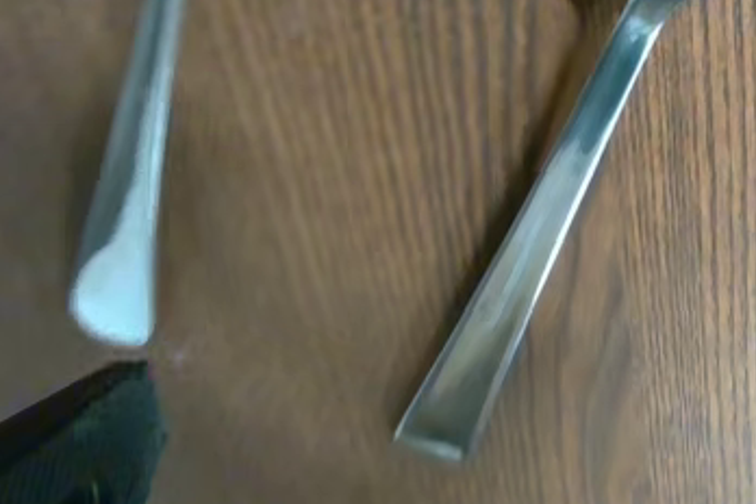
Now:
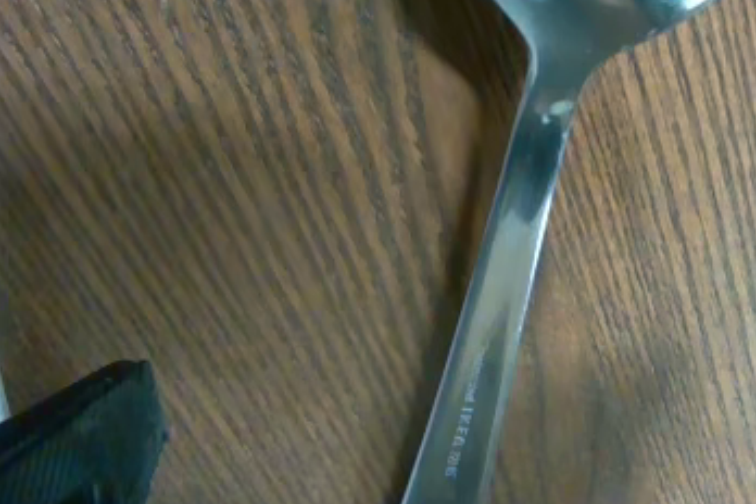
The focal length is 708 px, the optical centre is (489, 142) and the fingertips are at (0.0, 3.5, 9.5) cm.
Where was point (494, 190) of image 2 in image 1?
[575, 97]
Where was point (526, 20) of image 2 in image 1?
out of view
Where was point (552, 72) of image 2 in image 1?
out of view
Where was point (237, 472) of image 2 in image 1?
[312, 300]
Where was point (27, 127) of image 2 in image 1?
out of view
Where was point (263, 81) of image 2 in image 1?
out of view
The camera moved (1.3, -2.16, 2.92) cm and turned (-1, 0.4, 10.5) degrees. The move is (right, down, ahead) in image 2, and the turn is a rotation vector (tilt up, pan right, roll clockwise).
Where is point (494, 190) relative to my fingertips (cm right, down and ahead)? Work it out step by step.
Same point in image 1: (575, 97)
Lens distortion: small
Without the rotation = (575, 97) rotated by (1, -0.4, -10.5) degrees = (559, 70)
Disparity in y = 70 − 190 = -120 px
Pixels from centre = 70 − 142 = -72 px
Depth = (focal length × move down − pixels from centre × move ahead) ÷ disparity = (708 × (-2.16) − (-72) × 2.92) ÷ (-120) = (-1529.28 − (-210.24)) ÷ (-120) = -1319.04 ÷ (-120) = 11.0 cm
Right of the camera = (x − centre x) × depth ÷ focal length = (494 − 489) × 11.0 ÷ 708 = 0.1 cm
Down from the camera = (y − centre y) × depth ÷ focal length = (190 − 142) × 11.0 ÷ 708 = 0.7 cm
From the fingertips = (right, down, depth) − fingertips = (0.1, 0.7, 11.0) − (0.0, 3.5, 9.5) = (0.1, -2.8, 1.5) cm
Would the fingertips close on that exact spot? no
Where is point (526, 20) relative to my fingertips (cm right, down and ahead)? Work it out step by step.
Same point in image 1: out of view, so can't triangulate
Estimated depth ≈ 8.5 cm
Right of the camera = (x − centre x) × depth ÷ focal length = (526 − 489) × 8.5 ÷ 708 = 0.4 cm
Down from the camera = (y − centre y) × depth ÷ focal length = (20 − 142) × 8.5 ÷ 708 = -1.5 cm
From the fingertips = (right, down, depth) − fingertips = (0.4, -1.5, 8.5) − (0.0, 3.5, 9.5) = (0.4, -5.0, -1.0) cm
Would the fingertips close on that exact spot? no
